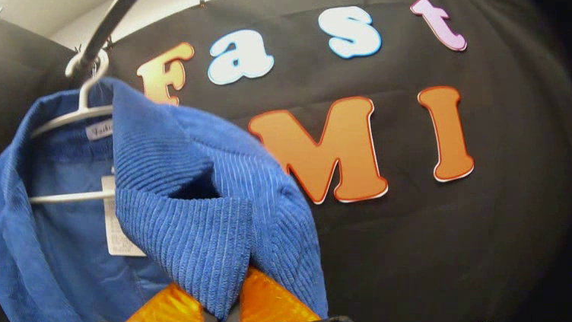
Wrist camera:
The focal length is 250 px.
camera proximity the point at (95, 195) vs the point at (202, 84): the point at (95, 195)
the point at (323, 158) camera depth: 64.3 centimetres
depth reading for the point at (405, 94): 63.3 centimetres
